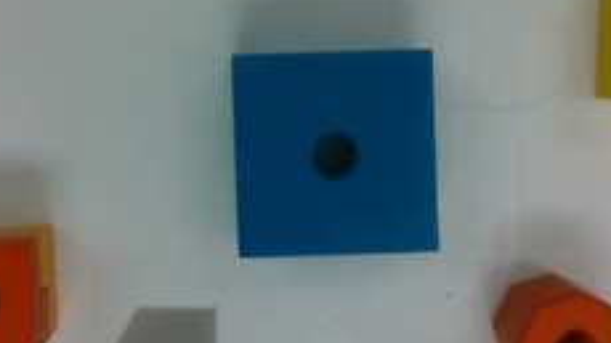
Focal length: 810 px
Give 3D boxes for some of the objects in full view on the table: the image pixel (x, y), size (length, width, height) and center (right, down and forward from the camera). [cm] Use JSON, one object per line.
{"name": "blue square block", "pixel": [336, 152], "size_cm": [6.9, 6.8, 2.9], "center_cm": [0.9, -0.7, 29.5]}

